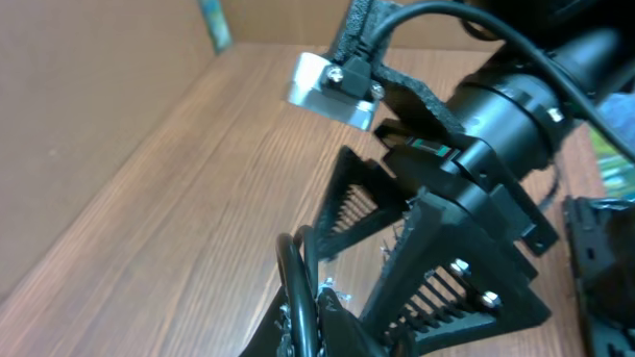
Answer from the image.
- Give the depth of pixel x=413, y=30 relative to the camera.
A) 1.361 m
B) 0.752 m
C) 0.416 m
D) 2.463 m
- B) 0.752 m
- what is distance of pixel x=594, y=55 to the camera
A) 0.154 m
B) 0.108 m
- A) 0.154 m
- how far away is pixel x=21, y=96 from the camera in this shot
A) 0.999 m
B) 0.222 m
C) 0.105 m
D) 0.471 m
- D) 0.471 m
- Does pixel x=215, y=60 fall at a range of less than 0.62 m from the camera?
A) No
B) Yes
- A) No
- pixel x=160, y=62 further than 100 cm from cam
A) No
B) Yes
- A) No
